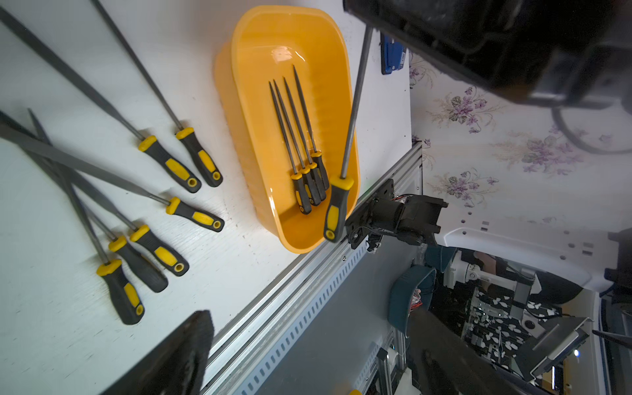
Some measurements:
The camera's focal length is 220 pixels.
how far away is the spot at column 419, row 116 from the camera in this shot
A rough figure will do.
26 inches
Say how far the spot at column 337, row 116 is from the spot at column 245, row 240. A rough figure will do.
8 inches
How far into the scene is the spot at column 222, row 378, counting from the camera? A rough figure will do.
12 inches
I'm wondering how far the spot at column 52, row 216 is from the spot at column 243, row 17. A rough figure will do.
8 inches
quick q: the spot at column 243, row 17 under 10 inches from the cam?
yes
